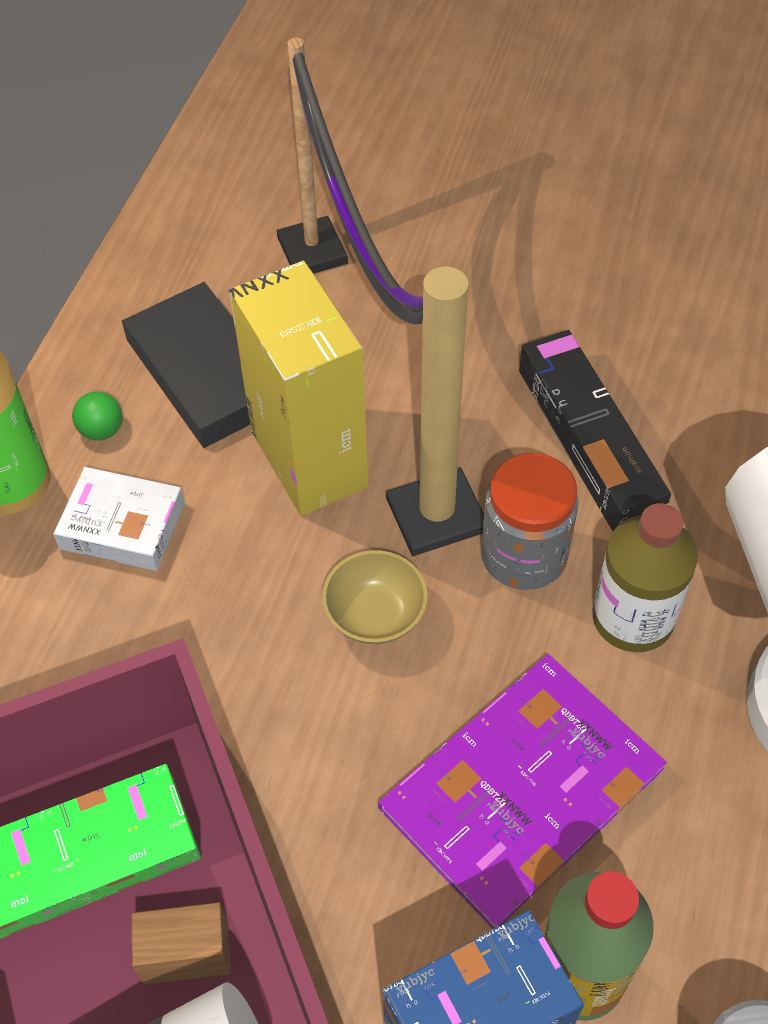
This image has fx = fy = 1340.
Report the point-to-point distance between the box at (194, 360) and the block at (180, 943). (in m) 0.517
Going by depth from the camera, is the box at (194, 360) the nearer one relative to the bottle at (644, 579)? no
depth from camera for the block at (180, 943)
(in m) 0.890
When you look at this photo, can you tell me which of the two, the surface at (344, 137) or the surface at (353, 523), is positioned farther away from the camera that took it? surface at (344, 137)
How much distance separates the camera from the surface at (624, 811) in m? 0.992
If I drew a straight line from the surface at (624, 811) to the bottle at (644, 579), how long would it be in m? 0.173
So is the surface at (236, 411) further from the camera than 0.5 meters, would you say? yes
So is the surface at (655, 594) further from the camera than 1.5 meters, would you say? no
